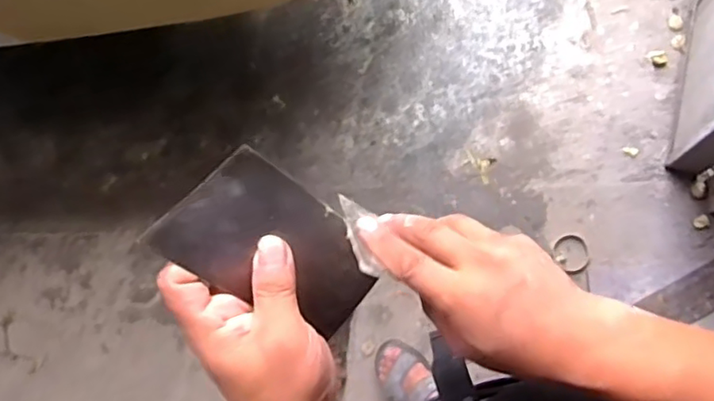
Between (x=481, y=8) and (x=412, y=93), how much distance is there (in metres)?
0.32

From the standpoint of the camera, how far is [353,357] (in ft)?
4.70

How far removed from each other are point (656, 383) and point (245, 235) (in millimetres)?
245

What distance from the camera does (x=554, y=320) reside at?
34.1 centimetres

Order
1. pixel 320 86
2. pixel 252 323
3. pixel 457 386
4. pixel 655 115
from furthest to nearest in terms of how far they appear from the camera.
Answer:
pixel 320 86 > pixel 655 115 > pixel 457 386 > pixel 252 323

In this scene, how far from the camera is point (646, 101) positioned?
1411mm

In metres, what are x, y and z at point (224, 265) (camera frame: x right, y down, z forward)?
(-0.072, 0.036, 0.358)

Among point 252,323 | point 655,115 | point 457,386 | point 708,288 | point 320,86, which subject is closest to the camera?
point 252,323

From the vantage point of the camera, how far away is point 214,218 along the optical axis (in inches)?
13.63

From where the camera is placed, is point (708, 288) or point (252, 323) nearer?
point (252, 323)

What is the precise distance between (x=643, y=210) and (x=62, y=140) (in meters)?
1.44

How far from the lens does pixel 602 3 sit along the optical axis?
5.046ft

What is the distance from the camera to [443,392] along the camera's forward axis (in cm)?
51.6

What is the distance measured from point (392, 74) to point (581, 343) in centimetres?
126.6

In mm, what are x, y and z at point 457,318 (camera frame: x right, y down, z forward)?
(59, 67, 345)

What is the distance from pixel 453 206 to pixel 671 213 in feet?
1.59

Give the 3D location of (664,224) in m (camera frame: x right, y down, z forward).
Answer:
(0.680, 0.054, 1.284)

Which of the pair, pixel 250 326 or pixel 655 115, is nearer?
pixel 250 326

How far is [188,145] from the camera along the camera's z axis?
5.114ft

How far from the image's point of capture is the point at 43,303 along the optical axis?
155.4cm

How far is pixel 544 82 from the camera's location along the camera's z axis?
1.45 metres

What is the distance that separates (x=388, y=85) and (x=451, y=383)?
110.1 centimetres

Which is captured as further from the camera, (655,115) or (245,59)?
(245,59)
